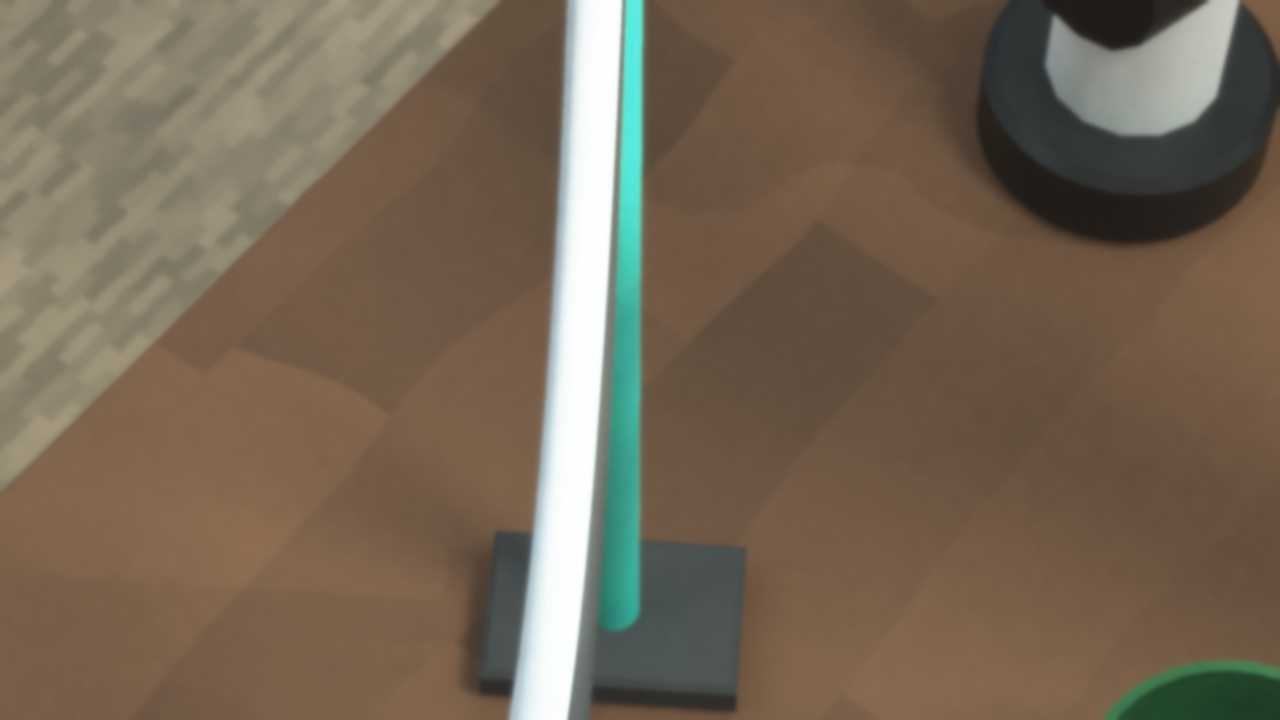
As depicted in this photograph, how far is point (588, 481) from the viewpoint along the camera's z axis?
736 mm

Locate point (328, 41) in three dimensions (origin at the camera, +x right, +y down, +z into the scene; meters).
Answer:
(-0.182, -0.186, 2.037)

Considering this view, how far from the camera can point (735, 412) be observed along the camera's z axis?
1092 millimetres

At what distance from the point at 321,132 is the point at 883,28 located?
2.852 ft

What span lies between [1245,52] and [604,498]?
1.341 feet

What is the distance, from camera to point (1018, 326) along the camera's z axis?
3.639 ft

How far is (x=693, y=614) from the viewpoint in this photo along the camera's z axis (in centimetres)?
103.6

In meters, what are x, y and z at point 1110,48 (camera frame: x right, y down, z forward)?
(0.141, -0.093, 1.045)

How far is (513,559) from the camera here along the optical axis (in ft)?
3.431

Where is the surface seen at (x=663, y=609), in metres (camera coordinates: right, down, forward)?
(0.007, 0.074, 1.037)

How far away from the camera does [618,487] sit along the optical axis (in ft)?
3.159

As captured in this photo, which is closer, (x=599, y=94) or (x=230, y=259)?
(x=599, y=94)

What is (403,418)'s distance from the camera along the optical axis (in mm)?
1090

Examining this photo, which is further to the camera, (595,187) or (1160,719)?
(1160,719)

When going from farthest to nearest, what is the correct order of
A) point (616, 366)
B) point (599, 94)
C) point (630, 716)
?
point (630, 716), point (616, 366), point (599, 94)

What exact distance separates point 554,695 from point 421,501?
0.384 m

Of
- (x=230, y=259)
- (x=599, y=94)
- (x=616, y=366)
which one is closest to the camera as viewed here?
(x=599, y=94)

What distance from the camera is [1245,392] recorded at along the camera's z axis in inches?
43.15

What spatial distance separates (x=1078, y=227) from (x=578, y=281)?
41.0cm

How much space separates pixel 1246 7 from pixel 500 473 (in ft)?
0.953

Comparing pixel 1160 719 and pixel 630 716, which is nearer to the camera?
pixel 1160 719

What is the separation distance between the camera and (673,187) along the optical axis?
3.733 feet

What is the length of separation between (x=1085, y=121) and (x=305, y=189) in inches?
36.68
